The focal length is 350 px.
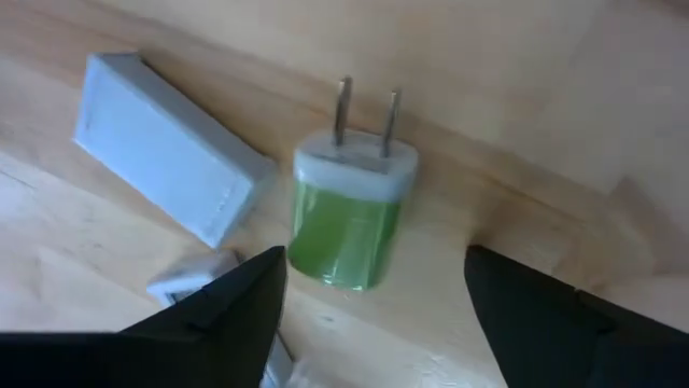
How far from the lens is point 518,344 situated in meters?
0.080

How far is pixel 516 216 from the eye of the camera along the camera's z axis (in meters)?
0.098

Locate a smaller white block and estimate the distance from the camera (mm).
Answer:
[194,277], 125 mm

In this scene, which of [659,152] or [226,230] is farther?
[226,230]

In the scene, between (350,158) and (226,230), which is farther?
(226,230)

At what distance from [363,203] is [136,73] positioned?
0.078 m

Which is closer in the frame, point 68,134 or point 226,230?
point 226,230

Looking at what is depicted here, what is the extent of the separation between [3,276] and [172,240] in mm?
129

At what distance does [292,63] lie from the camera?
3.83 inches

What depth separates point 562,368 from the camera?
0.067 meters

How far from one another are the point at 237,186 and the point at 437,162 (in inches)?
2.25

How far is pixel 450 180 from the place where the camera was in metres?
0.099

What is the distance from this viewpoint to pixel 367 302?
0.125 meters

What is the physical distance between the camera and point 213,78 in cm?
10.6

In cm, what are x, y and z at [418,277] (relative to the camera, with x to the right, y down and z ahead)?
(2.3, 2.7, 11.5)

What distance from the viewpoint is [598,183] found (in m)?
0.089

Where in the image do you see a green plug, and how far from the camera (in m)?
(353, 213), 0.084 m

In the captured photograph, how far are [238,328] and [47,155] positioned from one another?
12.9 centimetres

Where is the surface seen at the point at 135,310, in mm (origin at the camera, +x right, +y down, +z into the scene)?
(-103, 55, 167)

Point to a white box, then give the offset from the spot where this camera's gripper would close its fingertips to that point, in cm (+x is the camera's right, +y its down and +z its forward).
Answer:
(167, 146), offset (-6.2, -3.4, -0.9)
